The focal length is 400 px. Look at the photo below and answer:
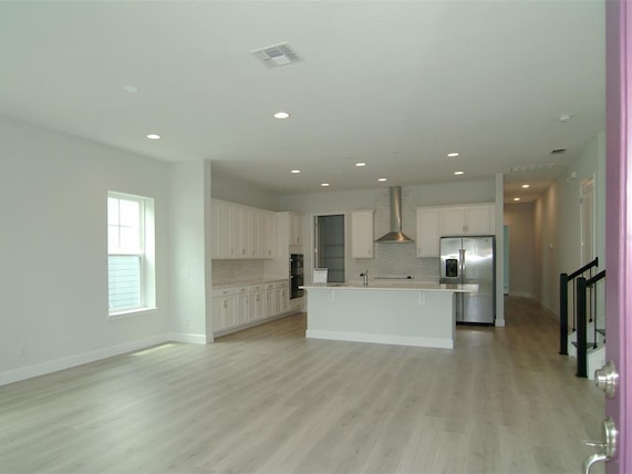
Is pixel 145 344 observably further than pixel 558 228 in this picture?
No

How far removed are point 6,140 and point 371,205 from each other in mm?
6723

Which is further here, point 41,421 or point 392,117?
point 392,117

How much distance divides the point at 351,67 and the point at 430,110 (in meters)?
1.34

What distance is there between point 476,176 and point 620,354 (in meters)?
7.56

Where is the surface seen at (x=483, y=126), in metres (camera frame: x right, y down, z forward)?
(1.96, -1.29, 4.71)

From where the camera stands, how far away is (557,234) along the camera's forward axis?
8408 millimetres

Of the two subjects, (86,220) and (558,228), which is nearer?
(86,220)

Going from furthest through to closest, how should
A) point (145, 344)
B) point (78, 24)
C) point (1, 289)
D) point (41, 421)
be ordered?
point (145, 344) → point (1, 289) → point (41, 421) → point (78, 24)

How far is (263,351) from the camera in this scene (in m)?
5.72

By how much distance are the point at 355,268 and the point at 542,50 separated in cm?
666

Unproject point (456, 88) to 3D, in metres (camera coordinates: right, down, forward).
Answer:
(1.26, -1.34, 3.60)

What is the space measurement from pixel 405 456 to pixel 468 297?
220 inches

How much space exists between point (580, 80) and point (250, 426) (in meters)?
4.02

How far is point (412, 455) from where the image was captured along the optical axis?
108 inches

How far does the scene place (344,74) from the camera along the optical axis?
10.9ft

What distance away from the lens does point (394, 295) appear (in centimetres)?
620

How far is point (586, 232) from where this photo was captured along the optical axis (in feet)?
20.2

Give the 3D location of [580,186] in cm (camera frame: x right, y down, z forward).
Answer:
(412, -79, 629)

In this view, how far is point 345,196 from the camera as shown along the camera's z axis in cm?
939

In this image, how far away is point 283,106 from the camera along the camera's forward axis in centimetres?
402

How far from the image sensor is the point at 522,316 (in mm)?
8727

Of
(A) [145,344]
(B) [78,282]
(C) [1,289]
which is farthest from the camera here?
(A) [145,344]
